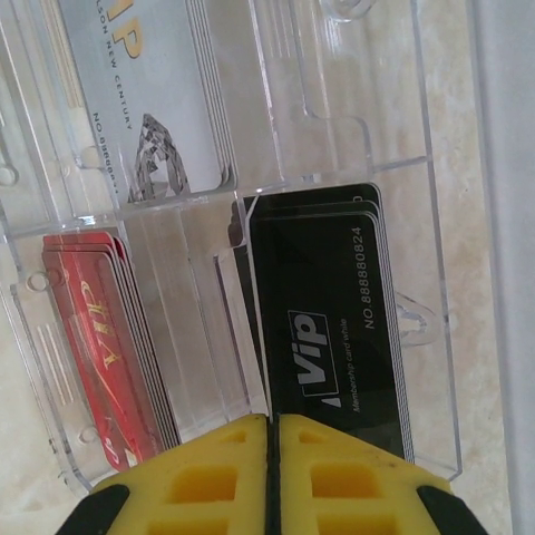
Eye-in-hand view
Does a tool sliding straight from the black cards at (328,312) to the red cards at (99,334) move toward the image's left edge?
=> Yes.
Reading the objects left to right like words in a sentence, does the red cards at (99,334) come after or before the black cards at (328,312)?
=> Before.
